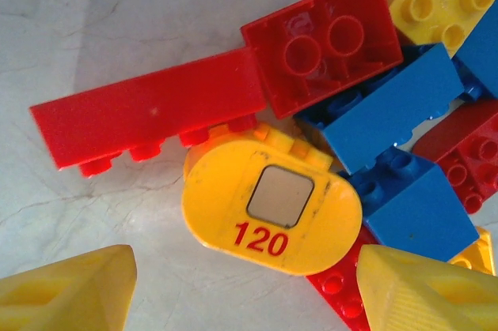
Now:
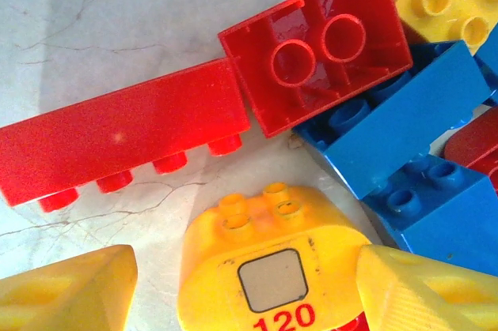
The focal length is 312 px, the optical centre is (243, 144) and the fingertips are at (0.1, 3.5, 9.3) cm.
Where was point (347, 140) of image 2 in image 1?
[342, 121]
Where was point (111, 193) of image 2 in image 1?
[139, 164]
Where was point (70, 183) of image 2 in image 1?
[111, 149]
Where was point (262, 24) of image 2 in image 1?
[277, 20]
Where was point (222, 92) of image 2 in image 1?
[244, 76]
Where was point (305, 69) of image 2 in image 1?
[312, 61]
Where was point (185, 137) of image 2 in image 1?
[211, 113]
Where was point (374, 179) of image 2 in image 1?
[363, 158]
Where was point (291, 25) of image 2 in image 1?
[299, 24]
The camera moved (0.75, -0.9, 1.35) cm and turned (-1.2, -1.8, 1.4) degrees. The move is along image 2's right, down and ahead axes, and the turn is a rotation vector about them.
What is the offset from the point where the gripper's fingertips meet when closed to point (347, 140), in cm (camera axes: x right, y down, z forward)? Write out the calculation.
Same point in image 1: (342, 121)
Lens distortion: small
With the camera's turn undone = (342, 121) rotated by (1.2, 1.8, -1.4) degrees = (352, 112)
Parallax in y = 112 − 140 = -28 px
Pixels from centre = 112 − 144 = -32 px
Depth = (focal length × move down − pixels from centre × move ahead) / parallax = (312 × (-0.9) − (-32) × 1.35) / (-28) = (-280.8 − (-43.2)) / (-28) = -237.6 / (-28) = 8.5 cm
Right of the camera = (x − centre x) × depth / focal length = (347 − 243) × 8.5 / 312 = 2.8 cm
Down from the camera = (y − centre y) × depth / focal length = (140 − 144) × 8.5 / 312 = -0.1 cm
Offset = (right, down, depth) − fingertips = (2.8, -0.1, 8.5) − (0.1, 3.5, 9.3) = (2.7, -3.6, -0.8) cm
Between the fingers? no
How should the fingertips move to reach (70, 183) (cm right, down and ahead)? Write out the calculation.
Same point in image 1: (111, 149)
Lens distortion: small
With the camera's turn undone = (111, 149) rotated by (1.2, 1.8, -1.4) degrees = (123, 146)
Parallax in x = 123 − 70 = 53 px
Pixels from centre = 123 − 243 = -120 px
Depth = (focal length × move right − pixels from centre × move ahead) / parallax = (312 × 0.75 − (-120) × 1.35) / 53 = (234 − (-162)) / 53 = 396 / 53 = 7.5 cm
Right of the camera = (x − centre x) × depth / focal length = (70 − 243) × 7.5 / 312 = -4.2 cm
Down from the camera = (y − centre y) × depth / focal length = (183 − 144) × 7.5 / 312 = 0.9 cm
Offset = (right, down, depth) − fingertips = (-4.2, 0.9, 7.5) − (0.1, 3.5, 9.3) = (-4.3, -2.6, -1.8) cm
Between the fingers? no
